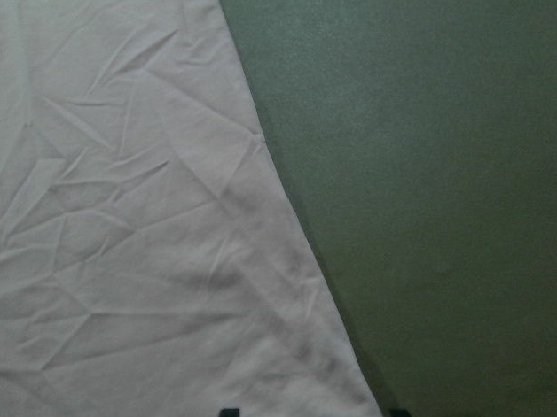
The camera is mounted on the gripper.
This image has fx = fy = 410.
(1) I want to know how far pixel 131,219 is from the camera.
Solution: Its depth is about 19.6 cm.
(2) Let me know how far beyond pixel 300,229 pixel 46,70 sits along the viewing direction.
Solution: 4.1 cm behind.
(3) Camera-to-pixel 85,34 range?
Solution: I'd say 22.8 cm.
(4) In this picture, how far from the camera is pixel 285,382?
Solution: Roughly 16.8 cm from the viewpoint.
